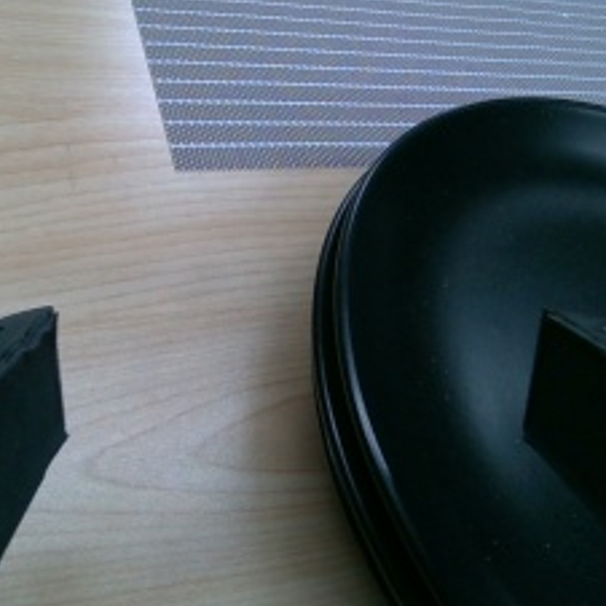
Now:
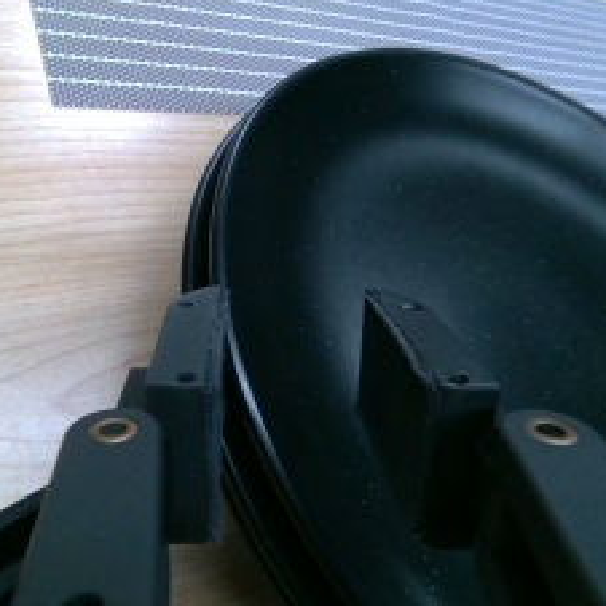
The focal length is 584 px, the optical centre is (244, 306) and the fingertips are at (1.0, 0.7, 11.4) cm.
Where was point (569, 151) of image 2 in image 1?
out of view
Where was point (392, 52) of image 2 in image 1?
[502, 102]
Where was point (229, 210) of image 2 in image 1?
[351, 264]
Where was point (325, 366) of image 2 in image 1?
[445, 420]
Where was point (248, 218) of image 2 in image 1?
[369, 277]
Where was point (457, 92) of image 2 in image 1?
[570, 137]
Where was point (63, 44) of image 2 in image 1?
[181, 111]
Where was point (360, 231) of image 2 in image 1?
[475, 283]
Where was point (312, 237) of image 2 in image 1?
[427, 291]
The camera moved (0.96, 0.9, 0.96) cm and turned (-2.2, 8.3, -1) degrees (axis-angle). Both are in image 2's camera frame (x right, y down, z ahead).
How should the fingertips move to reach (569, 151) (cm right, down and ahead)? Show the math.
In image 1: out of view, so can't triangulate
Estimated depth ≈ 21.8 cm
Right of the camera ≈ 12.3 cm
Down from the camera ≈ -5.8 cm
Offset = (right, down, depth) - fingertips = (12.3, -5.8, 21.8) - (1.0, 0.7, 11.4) = (11.3, -6.5, 10.4) cm
If I closed now, would that point be between the fingertips? no
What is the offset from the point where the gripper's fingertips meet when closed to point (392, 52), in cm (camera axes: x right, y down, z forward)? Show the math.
In image 1: (502, 102)
Lens distortion: small
With the camera's turn undone = (502, 102) rotated by (2.2, -8.3, 1) degrees = (413, 91)
Disparity in y = 91 - 52 = 39 px
Pixels from centre = 91 - 306 = -215 px
Depth = (focal length · move down - pixels from centre · move ahead) / disparity = (584 · 0.9 - (-215) · 0.96) / 39 = (525.6 - (-206.4)) / 39 = 732 / 39 = 18.8 cm
Right of the camera = (x - centre x) · depth / focal length = (392 - 244) · 18.8 / 584 = 4.8 cm
Down from the camera = (y - centre y) · depth / focal length = (52 - 306) · 18.8 / 584 = -8.2 cm
Offset = (right, down, depth) - fingertips = (4.8, -8.2, 18.8) - (1.0, 0.7, 11.4) = (3.8, -8.9, 7.4) cm
If I closed now, would that point be between the fingertips? no
